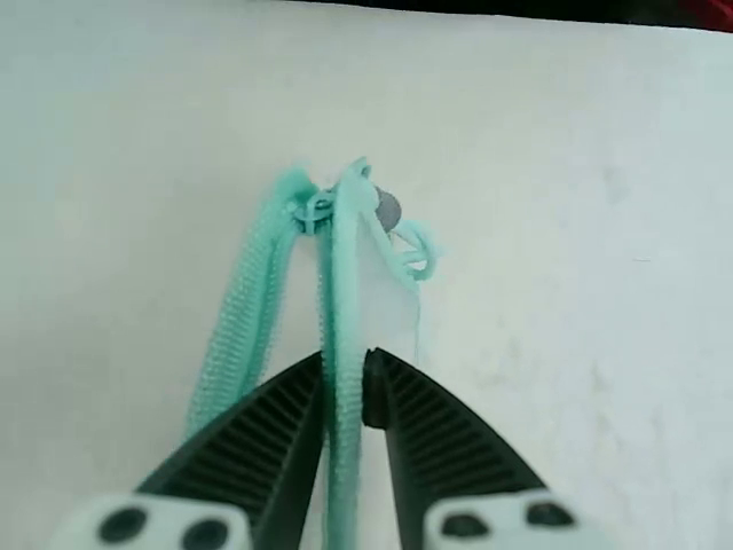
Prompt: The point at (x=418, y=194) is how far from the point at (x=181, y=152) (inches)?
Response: Roughly 6.7 in in a straight line.

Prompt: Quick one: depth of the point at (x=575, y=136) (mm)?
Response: About 340 mm.

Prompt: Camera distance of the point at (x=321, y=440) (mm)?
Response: Close to 128 mm.

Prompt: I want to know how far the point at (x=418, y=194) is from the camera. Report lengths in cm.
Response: Depth: 34.0 cm.

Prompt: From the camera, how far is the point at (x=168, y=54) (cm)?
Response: The point at (x=168, y=54) sits about 38.4 cm away.

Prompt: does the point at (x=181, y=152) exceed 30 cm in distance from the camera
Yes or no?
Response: Yes.

